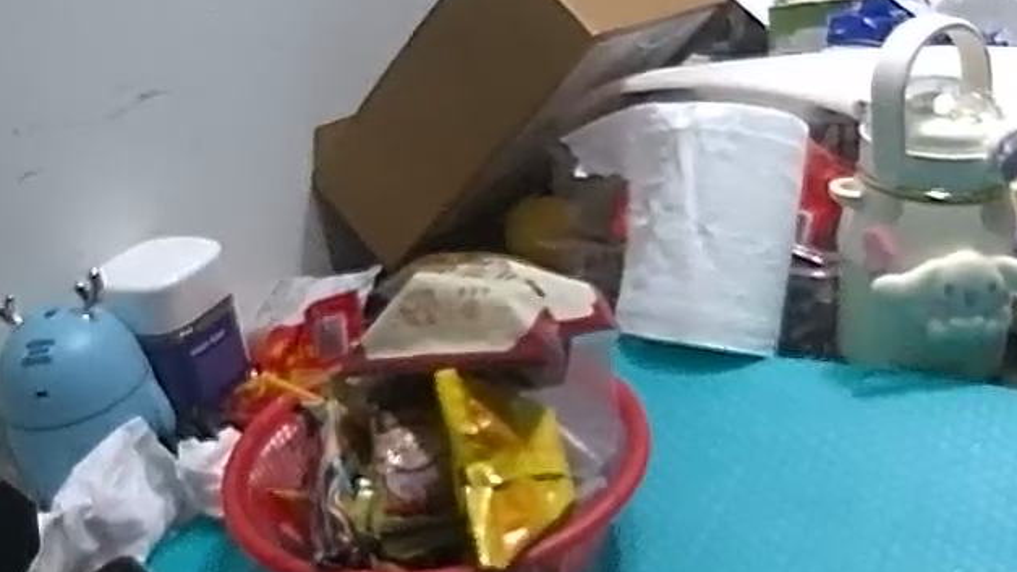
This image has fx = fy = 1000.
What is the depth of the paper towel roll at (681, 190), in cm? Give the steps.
True size: about 12.7 cm
Edge pixels: (663, 339), (692, 102)
Apparent size = sqrt((692 - 663)^2 + (339 - 102)^2) = 239 px
Depth = focal length * true size / apparent size = 1000 * 12.7 / 239 = 53.1 cm
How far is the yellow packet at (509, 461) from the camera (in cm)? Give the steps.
True size: about 4.1 cm
Edge pixels: (455, 473), (565, 450)
Apparent size = sqrt((565 - 455)^2 + (473 - 450)^2) = 112 px
Depth = focal length * true size / apparent size = 1000 * 4.1 / 112 = 36.6 cm
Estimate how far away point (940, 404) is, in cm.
46.4
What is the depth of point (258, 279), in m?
0.646
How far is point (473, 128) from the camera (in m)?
0.602
